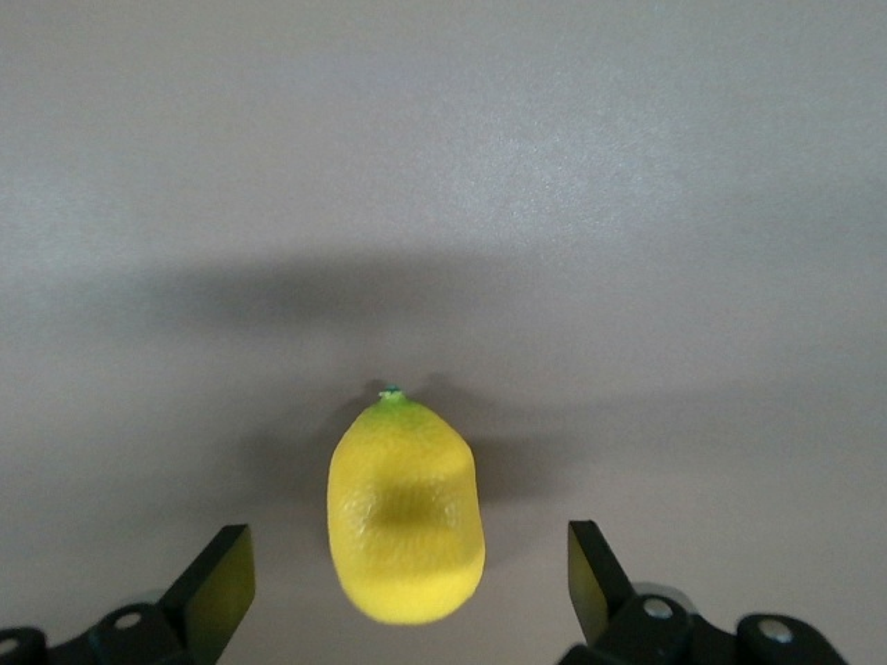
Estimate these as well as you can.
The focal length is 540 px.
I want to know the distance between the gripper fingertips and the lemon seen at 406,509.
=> 0.8 in
